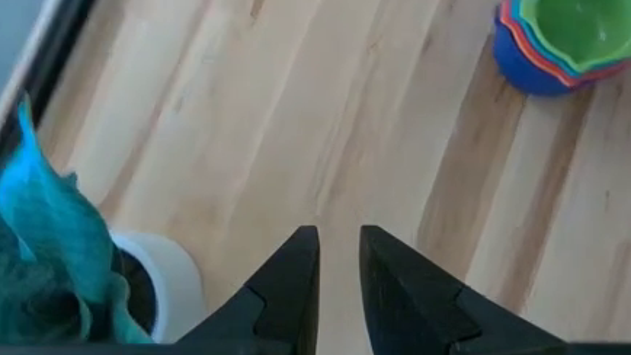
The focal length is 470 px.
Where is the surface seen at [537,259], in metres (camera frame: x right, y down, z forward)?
(0.162, 0.060, 0.349)

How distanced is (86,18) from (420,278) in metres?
0.414

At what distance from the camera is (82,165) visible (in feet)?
1.254

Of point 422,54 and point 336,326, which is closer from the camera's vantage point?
point 336,326

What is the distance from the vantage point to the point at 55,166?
1.259ft

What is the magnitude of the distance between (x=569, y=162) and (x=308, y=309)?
34.6 centimetres

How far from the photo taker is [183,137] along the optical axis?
1.245 feet

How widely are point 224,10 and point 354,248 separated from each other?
0.732 feet

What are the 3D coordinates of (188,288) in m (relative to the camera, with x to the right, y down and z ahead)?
(-0.091, 0.080, 0.335)

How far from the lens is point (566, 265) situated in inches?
13.68

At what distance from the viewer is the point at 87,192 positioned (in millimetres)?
379

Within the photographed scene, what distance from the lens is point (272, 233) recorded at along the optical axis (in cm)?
36.5

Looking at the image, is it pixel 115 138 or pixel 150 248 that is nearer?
pixel 150 248

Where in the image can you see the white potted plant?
(51, 266)

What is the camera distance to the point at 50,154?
386 mm

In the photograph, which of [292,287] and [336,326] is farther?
[336,326]

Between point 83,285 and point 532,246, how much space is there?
0.300 m

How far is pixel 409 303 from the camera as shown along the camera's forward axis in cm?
7.3
